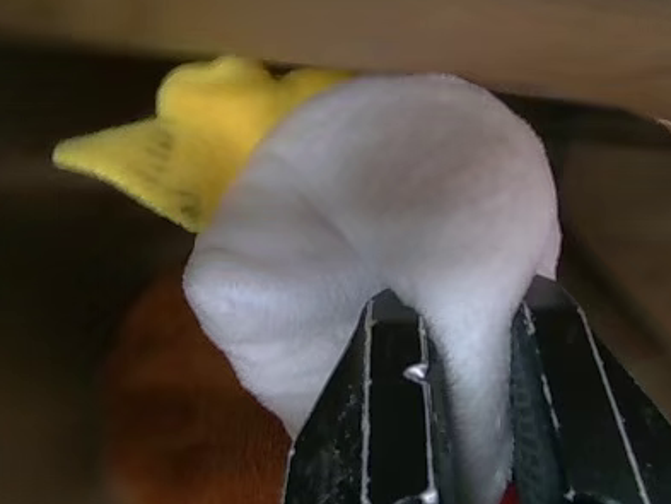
Query: I'm trying to tell which is farther from the camera, the spot at pixel (557, 451) or the white plush toy at (381, 257).
Result: the white plush toy at (381, 257)
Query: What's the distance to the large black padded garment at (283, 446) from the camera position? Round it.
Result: not in the image
